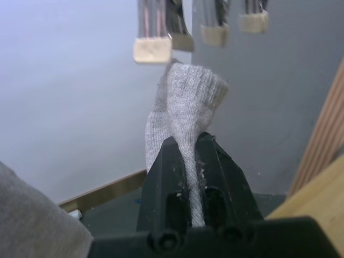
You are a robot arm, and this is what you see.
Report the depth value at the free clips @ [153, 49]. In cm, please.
12.0
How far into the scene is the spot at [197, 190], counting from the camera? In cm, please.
7.4
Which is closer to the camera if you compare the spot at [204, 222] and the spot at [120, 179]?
spot at [204, 222]
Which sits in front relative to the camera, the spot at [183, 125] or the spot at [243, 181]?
spot at [243, 181]
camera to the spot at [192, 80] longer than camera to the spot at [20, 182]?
Nope.
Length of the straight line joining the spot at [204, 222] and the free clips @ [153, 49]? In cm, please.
9.4
